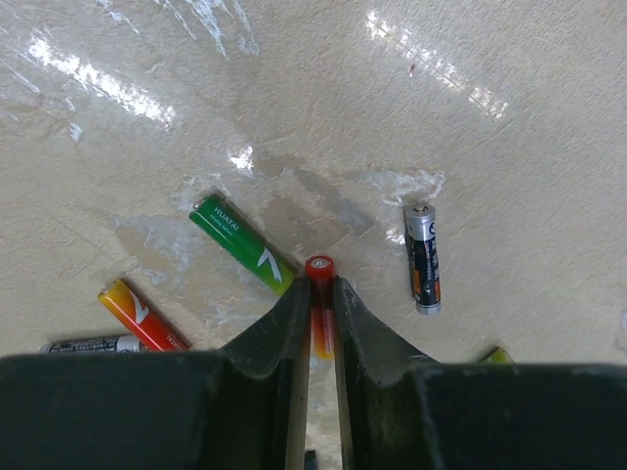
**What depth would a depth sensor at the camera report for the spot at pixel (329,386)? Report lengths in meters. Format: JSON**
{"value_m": 0.181}

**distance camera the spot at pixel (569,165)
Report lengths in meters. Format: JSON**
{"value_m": 0.133}

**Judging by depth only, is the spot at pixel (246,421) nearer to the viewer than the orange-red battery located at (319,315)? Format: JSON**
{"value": true}

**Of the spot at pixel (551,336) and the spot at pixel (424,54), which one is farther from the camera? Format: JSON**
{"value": "spot at pixel (551,336)"}

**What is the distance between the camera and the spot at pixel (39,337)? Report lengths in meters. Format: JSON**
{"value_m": 0.167}

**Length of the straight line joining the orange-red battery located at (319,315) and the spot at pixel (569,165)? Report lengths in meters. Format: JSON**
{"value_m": 0.101}

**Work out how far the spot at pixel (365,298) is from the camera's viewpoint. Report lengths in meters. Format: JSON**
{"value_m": 0.158}

